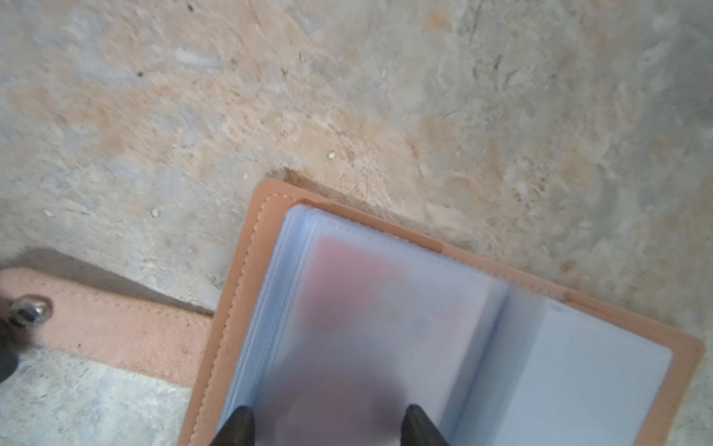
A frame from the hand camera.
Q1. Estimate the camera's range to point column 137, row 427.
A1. About 93 millimeters.

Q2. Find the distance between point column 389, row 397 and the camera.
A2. About 93 millimeters.

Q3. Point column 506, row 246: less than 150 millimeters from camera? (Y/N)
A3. Y.

